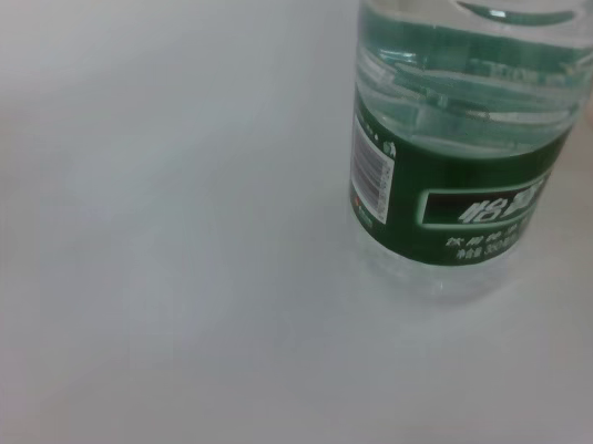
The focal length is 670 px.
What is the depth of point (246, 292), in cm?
24.1
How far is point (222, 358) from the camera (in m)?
0.23
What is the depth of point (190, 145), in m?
0.28
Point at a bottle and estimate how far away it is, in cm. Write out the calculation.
Pixel: (482, 49)
Edges: (356, 100), (579, 111)
Size in pixels = √((579 - 356)² + (111 - 100)²) = 223 px
Actual size ≈ 5.5 cm
Distance = focal length · actual size / size in pixels = 670 · 5.5 / 223 = 16.5 cm
